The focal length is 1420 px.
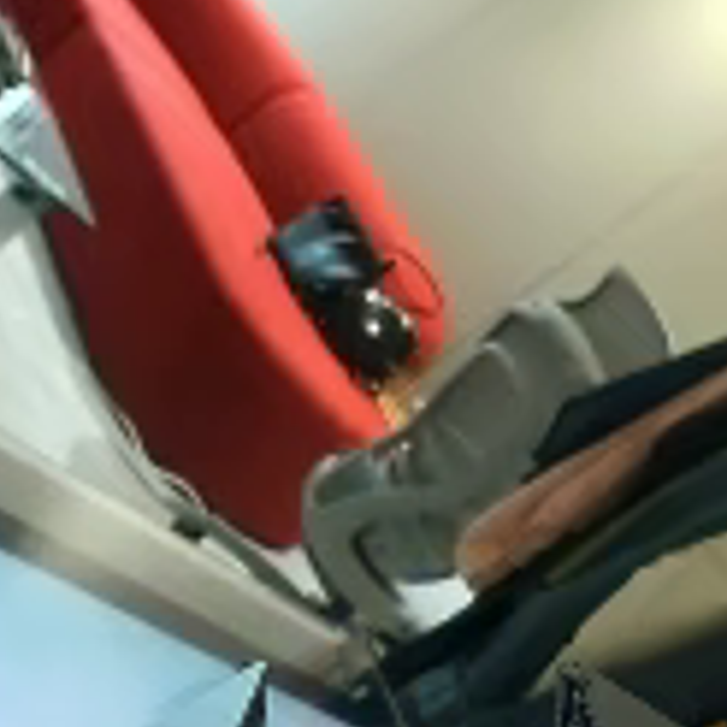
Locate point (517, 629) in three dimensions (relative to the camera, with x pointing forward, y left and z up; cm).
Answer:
(120.7, -13.2, -22.9)

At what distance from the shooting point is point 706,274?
109.18 inches

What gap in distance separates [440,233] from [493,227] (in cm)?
12.8

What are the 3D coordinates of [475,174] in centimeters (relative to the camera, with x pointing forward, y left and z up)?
(316.6, -24.8, 41.7)

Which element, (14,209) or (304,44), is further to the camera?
(304,44)

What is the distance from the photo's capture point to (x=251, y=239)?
289.5 cm

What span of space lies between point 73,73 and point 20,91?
22.37 inches

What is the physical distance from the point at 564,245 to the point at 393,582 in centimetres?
100.2

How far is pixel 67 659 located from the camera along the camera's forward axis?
0.777m

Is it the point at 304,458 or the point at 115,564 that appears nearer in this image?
the point at 115,564

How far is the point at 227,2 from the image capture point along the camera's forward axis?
11.348 ft

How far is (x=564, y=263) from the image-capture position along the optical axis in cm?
294.6

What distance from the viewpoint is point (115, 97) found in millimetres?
2926

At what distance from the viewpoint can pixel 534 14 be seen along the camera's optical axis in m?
3.281

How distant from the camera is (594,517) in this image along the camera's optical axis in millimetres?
1258

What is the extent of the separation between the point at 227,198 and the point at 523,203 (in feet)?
2.068

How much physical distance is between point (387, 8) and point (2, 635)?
116.35 inches

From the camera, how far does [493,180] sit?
3.132 metres

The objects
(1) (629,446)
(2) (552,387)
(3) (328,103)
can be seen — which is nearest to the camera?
(1) (629,446)

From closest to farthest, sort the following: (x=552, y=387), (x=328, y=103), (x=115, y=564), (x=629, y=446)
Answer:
1. (x=115, y=564)
2. (x=629, y=446)
3. (x=552, y=387)
4. (x=328, y=103)

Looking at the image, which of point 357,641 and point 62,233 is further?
point 62,233

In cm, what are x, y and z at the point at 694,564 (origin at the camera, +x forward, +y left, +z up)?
(115.1, -27.2, -16.5)

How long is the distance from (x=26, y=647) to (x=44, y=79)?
8.149 ft
